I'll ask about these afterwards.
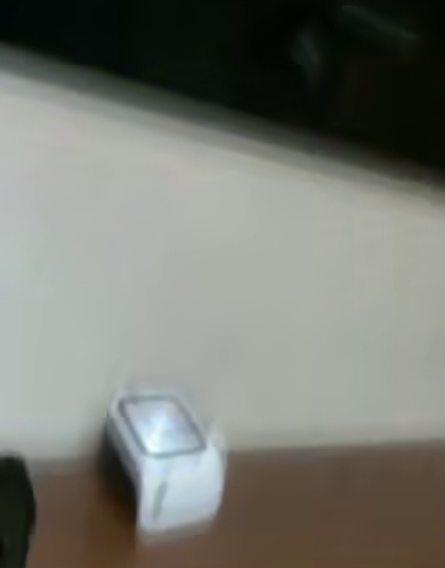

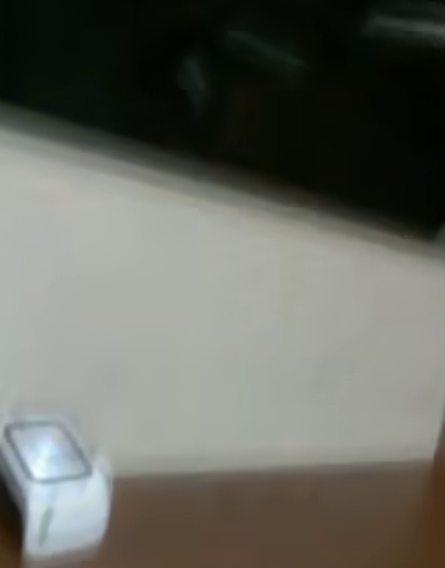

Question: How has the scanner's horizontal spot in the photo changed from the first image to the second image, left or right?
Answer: left

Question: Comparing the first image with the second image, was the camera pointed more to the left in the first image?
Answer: yes

